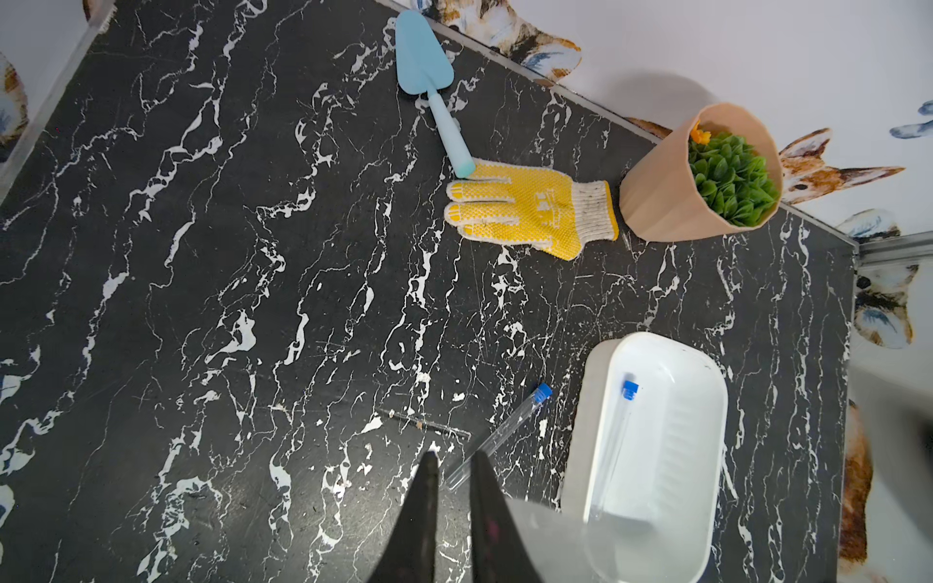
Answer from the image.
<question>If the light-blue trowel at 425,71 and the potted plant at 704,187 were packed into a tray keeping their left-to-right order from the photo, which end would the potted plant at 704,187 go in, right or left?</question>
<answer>right</answer>
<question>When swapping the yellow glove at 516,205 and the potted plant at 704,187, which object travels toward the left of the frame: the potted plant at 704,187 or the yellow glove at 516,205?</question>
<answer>the potted plant</answer>
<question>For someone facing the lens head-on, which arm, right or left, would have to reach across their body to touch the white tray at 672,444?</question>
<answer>right</answer>
